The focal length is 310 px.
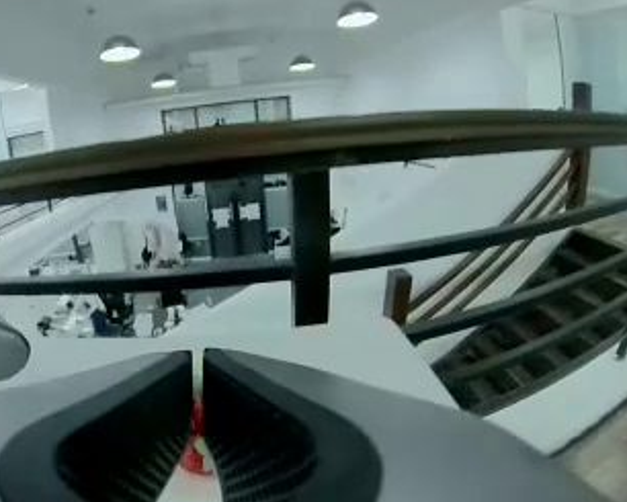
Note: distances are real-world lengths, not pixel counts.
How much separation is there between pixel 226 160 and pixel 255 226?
8042mm

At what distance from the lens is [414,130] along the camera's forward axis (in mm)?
459

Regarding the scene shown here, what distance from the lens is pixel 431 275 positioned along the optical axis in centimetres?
262.0

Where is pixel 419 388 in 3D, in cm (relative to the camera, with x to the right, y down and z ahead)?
(11.1, 13.8, 32.1)

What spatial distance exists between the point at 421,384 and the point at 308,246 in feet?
0.82

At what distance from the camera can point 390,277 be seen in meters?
2.48

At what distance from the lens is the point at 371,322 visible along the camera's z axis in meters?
0.42

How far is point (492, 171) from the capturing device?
2.54 meters

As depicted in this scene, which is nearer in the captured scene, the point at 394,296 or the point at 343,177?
the point at 394,296

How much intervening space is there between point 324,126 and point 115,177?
0.31 metres

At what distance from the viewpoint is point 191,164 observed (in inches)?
15.30

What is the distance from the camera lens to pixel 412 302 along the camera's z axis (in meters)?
2.62

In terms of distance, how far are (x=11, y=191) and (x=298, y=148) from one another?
460 millimetres

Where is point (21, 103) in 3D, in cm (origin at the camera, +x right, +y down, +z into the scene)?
(-493.1, -251.2, 333.5)

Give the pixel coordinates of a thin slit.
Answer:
(197, 382)

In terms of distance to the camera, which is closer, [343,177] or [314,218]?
[314,218]

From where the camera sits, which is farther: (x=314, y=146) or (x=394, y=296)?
(x=394, y=296)

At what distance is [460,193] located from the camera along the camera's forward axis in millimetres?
2478
